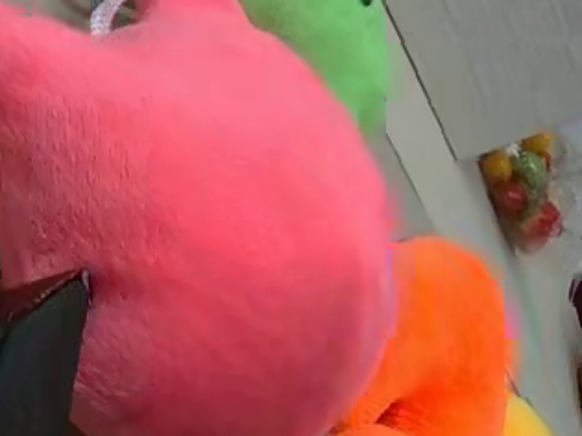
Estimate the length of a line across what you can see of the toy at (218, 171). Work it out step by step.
Real size ≈ 6.3 cm
Edges: (2, 272), (344, 113)
Apparent size = √((344 − 2)² + (272 − 113)²) = 377 px
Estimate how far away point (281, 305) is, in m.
0.11
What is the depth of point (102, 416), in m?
0.11
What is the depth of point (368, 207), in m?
0.12
